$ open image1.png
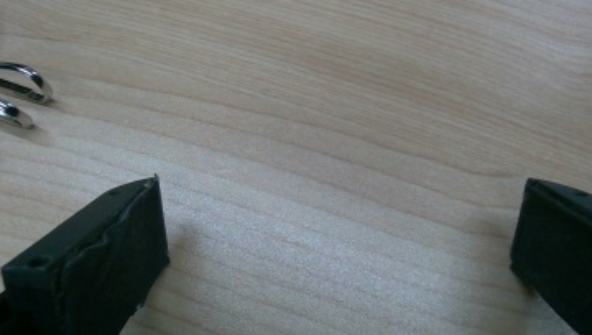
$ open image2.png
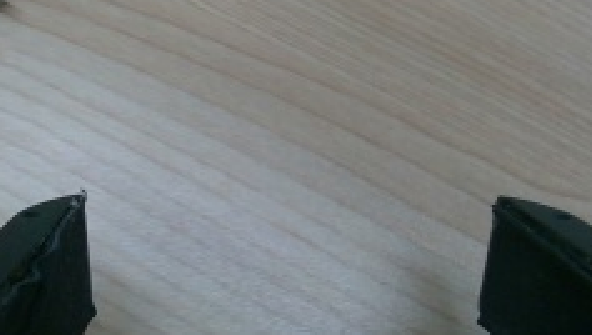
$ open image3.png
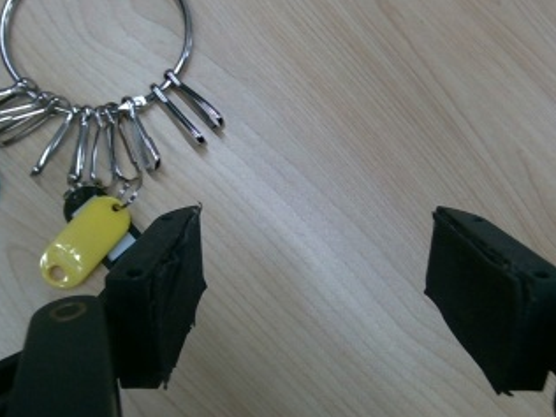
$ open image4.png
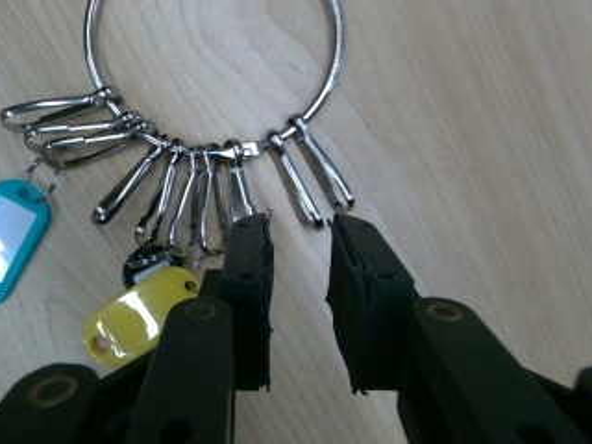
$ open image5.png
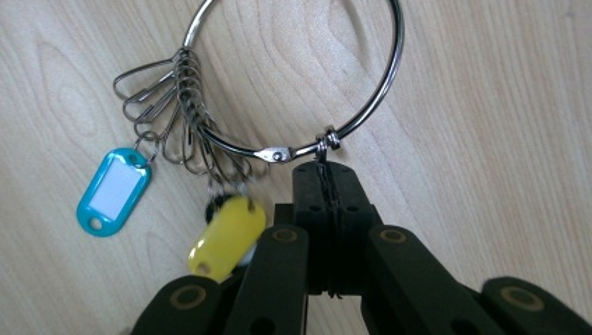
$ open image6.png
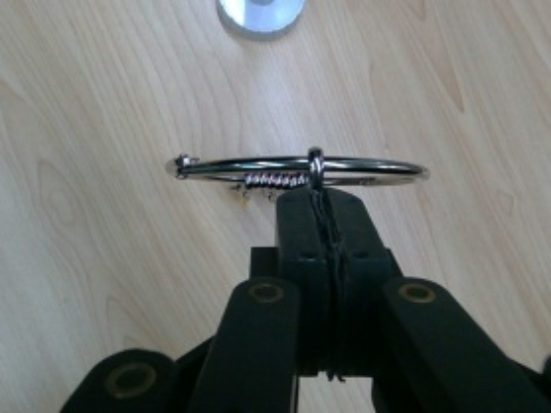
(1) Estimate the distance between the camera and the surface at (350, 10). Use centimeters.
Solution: 29.2
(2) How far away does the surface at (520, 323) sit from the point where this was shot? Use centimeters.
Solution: 31.5
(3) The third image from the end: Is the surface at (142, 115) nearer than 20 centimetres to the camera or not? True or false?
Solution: True
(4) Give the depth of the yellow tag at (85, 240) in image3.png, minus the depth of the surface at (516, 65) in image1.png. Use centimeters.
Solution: 4.2
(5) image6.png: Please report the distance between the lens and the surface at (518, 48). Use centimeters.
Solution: 30.8
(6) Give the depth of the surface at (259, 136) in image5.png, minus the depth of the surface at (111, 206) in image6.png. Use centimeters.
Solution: -13.8
